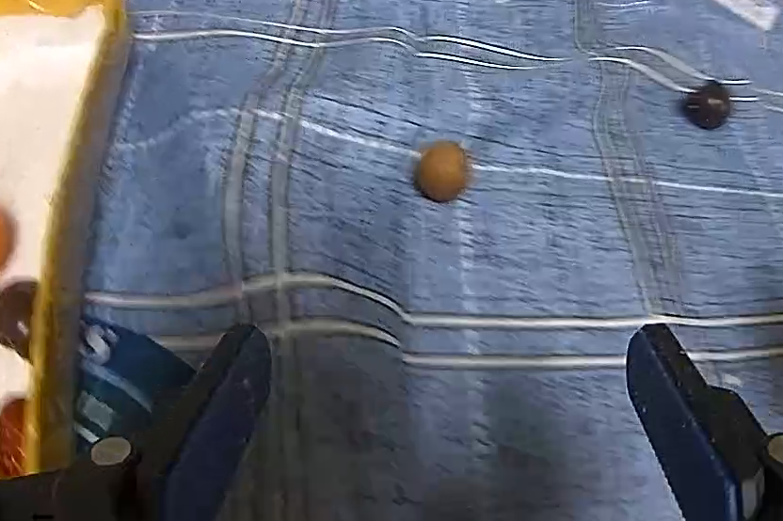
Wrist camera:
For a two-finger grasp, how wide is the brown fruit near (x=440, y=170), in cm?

Looks like 2.2cm.

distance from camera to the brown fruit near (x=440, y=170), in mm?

It's 210mm away.

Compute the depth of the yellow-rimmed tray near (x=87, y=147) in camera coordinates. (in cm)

Its depth is about 17.4cm.

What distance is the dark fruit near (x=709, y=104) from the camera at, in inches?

10.6in, roughly.

